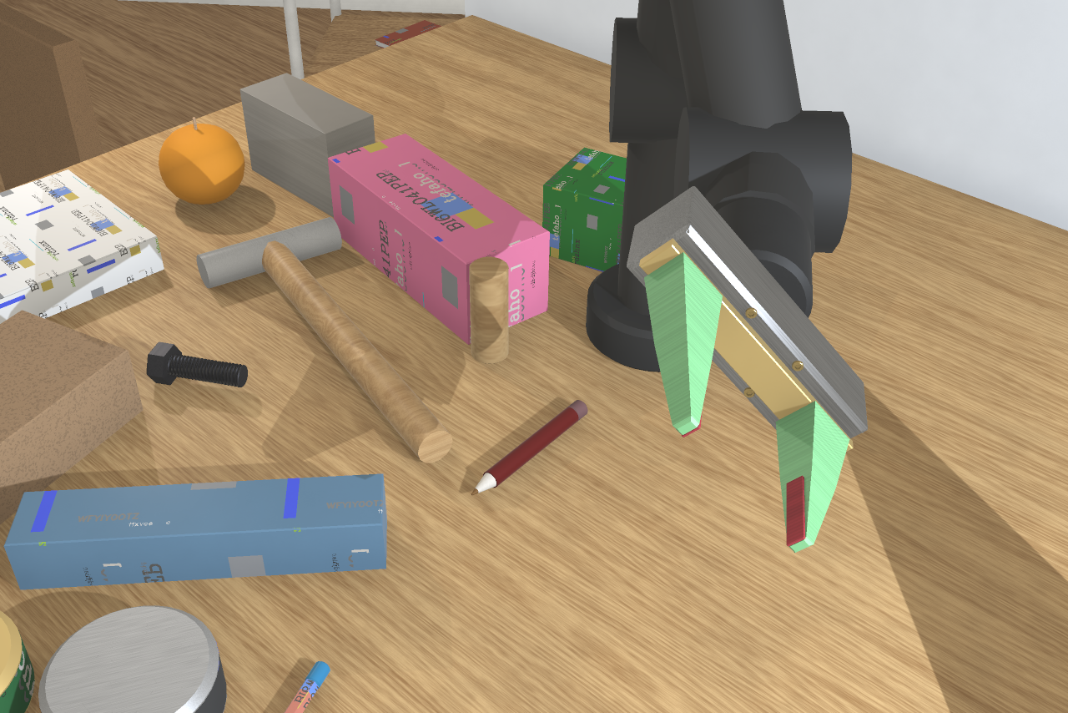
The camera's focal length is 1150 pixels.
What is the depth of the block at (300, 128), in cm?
103.8
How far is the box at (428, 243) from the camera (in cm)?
88.5
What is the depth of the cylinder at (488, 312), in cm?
83.5
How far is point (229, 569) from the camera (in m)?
0.649
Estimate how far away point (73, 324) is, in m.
0.846
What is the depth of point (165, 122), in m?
3.060
